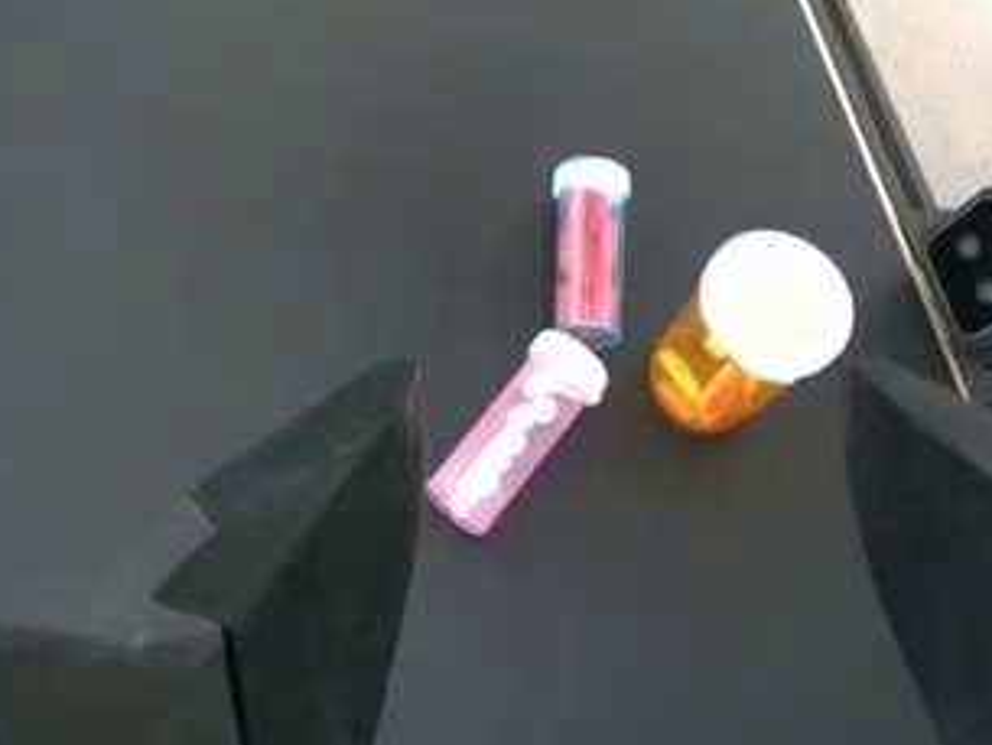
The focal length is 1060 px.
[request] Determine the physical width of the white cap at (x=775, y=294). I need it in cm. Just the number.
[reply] 4.5
